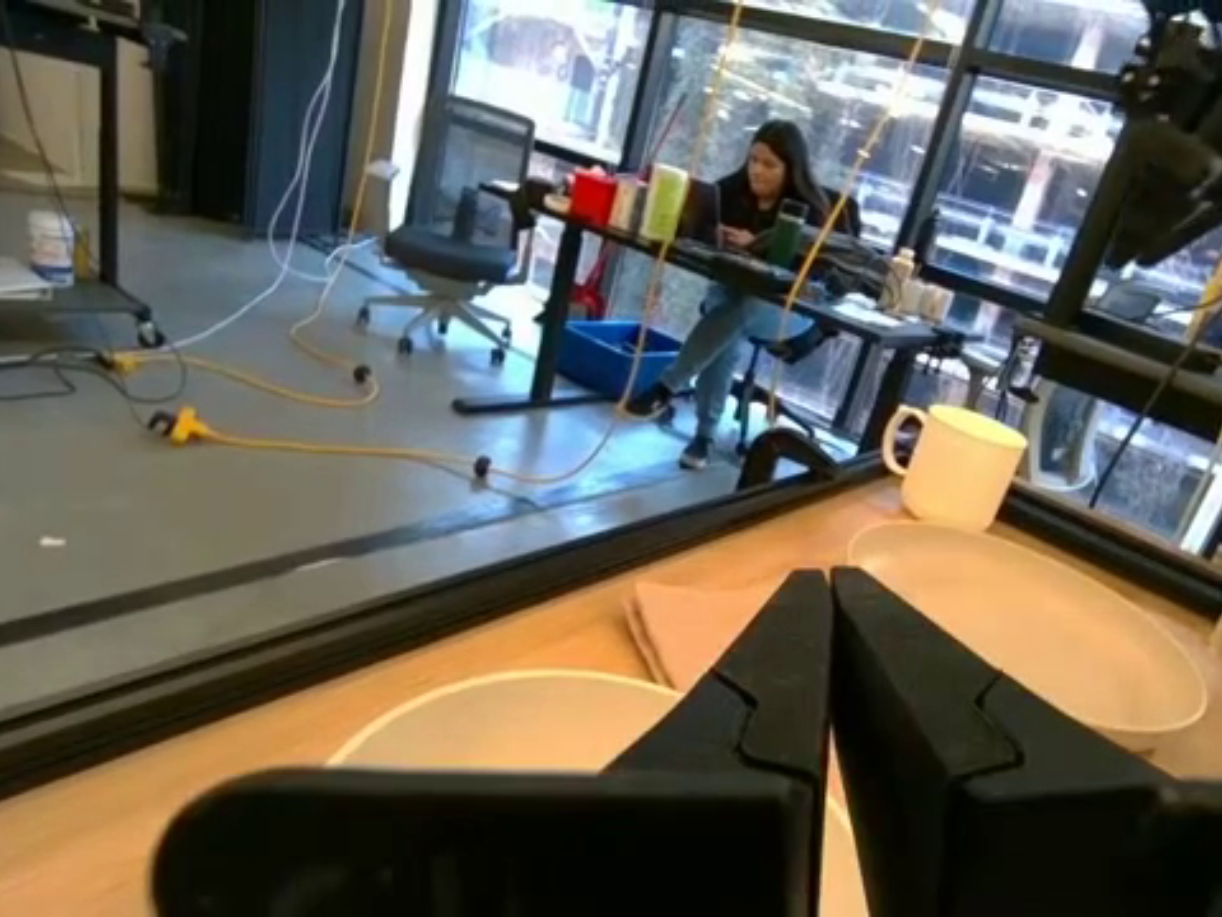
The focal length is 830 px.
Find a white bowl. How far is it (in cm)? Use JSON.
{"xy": [1055, 627], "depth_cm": 58.1}
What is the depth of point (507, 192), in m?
2.555
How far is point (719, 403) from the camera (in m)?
3.101
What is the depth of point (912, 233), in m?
3.387
